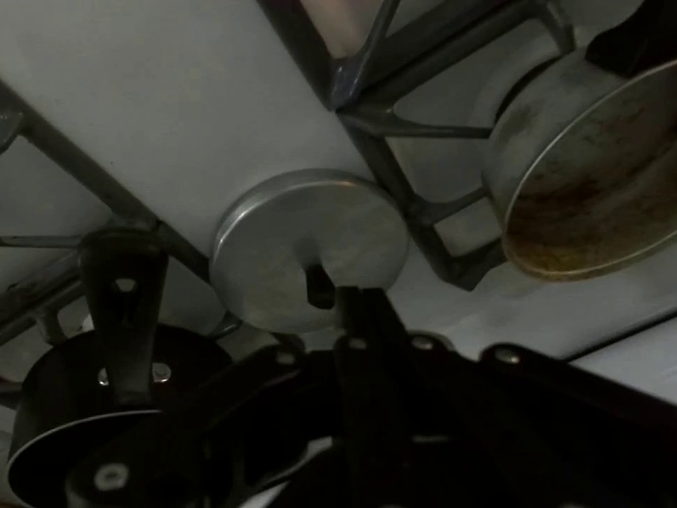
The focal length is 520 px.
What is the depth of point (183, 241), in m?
0.394
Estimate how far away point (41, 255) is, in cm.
38.9
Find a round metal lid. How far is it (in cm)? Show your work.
Position in the image: (314, 217)
Opposite edges: (223, 303), (384, 194)
Size in pixels = √((384 − 223)² + (303 − 194)²) = 194 px
True size ≈ 14.8 cm
Distance from the camera = focal length × true size / size in pixels = 520 × 14.8 / 194 = 39.7 cm
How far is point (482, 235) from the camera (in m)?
0.436
